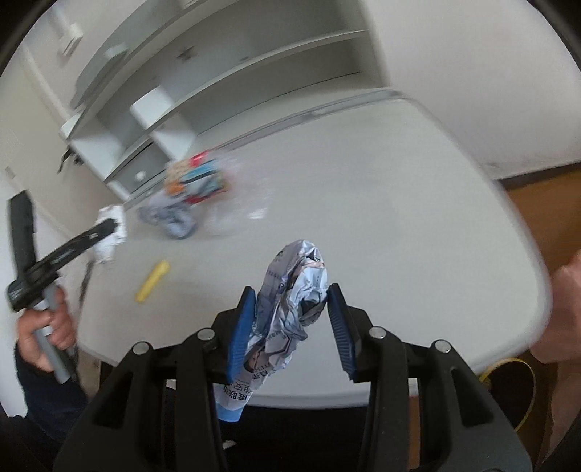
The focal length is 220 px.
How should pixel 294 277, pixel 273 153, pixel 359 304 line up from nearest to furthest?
pixel 294 277
pixel 359 304
pixel 273 153

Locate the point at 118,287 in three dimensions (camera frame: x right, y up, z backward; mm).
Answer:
(-312, -87, -306)

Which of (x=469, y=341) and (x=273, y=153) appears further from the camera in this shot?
(x=273, y=153)

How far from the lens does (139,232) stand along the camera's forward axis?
37.0cm

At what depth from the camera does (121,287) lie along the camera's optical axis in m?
0.301

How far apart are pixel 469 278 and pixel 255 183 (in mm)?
265

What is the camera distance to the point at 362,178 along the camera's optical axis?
0.731 ft

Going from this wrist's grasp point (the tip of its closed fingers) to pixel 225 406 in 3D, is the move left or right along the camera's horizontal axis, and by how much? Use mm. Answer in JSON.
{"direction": "left", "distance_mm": 37}

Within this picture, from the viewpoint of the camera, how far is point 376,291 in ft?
0.515

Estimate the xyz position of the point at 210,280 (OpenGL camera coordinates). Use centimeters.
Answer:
(-8.8, -4.5, -22.7)

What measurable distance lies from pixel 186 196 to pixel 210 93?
0.368 meters

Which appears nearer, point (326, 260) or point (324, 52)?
point (326, 260)

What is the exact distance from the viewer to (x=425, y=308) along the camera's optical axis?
0.134 meters

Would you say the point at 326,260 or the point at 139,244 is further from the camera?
the point at 139,244

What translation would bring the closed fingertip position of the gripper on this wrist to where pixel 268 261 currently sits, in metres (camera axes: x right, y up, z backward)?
(-0.024, 0.015, -0.082)

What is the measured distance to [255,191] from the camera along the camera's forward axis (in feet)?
0.918

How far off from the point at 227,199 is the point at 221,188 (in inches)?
1.64

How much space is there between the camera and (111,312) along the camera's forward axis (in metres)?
0.279

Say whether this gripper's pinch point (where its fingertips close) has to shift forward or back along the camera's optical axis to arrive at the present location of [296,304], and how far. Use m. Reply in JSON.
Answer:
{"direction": "back", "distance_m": 0.030}

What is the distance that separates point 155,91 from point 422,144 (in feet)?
1.949

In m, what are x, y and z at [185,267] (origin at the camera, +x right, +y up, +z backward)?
(-0.133, -0.036, -0.255)

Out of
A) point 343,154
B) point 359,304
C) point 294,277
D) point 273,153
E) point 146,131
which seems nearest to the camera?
point 294,277

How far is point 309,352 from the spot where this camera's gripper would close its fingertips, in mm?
54

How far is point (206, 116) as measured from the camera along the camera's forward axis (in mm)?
500

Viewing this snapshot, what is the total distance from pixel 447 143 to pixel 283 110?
12.60 inches

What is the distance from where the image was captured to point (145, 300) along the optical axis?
25.5 cm

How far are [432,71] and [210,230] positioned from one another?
26.44 inches
